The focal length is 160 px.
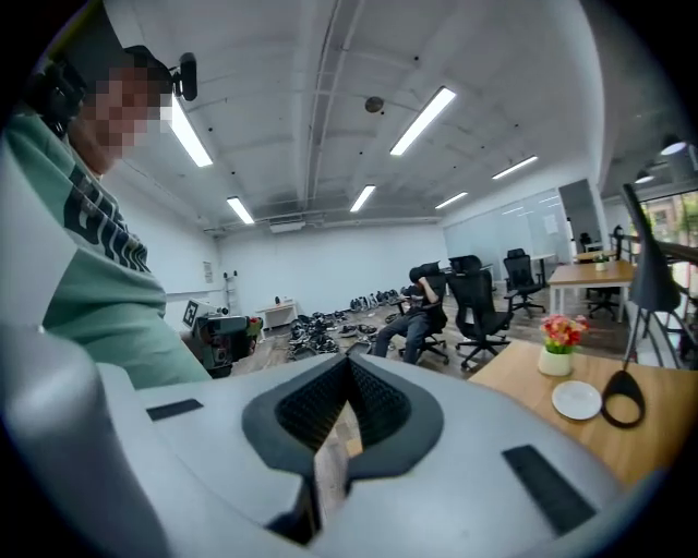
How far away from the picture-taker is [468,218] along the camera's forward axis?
4680 mm

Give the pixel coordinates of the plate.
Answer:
(576, 400)

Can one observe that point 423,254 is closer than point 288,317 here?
No

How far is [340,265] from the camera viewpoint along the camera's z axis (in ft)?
16.478

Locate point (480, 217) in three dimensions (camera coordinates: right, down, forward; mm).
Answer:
(4133, -1803, 4280)

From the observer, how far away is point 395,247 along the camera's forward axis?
5.490 meters

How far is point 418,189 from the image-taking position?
5021mm

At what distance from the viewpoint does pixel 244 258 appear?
4320 mm

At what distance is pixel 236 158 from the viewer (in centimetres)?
205.2

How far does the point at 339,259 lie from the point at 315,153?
3.034 meters

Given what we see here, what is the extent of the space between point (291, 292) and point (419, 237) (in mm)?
4784

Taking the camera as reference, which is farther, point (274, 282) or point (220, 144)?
point (274, 282)

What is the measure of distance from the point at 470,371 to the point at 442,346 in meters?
0.613

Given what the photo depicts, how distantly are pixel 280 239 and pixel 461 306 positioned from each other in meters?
4.687

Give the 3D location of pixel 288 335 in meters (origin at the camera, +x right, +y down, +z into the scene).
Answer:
(-1.479, 1.471, 3.721)

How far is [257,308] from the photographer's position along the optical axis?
14.118 ft

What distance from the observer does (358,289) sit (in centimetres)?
510.3
